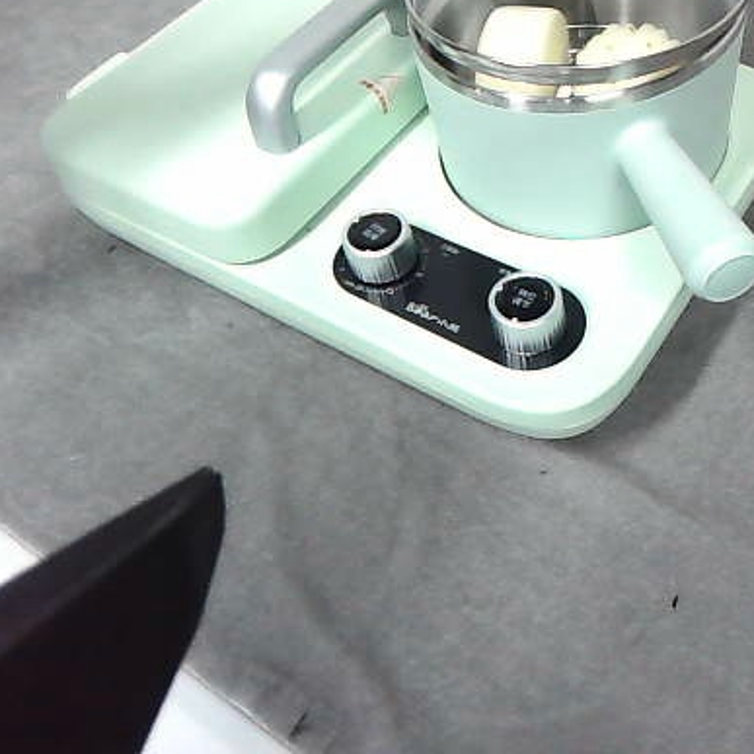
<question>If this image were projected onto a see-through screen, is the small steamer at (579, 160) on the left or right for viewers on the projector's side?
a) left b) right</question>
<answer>b)</answer>
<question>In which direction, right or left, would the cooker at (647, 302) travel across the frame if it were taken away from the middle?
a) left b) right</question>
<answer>b)</answer>
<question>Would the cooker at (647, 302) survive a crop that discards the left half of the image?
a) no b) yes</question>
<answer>b)</answer>
